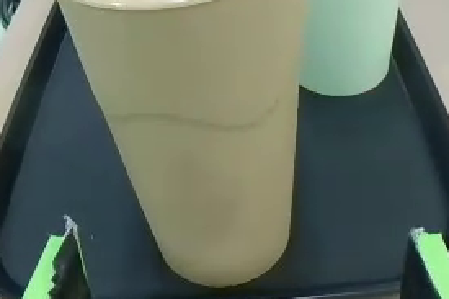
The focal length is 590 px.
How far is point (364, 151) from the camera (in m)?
0.318
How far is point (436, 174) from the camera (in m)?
0.300
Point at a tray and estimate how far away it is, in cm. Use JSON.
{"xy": [382, 162], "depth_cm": 31.1}
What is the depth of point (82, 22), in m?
0.169
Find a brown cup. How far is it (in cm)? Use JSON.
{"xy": [208, 61], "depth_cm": 17.0}
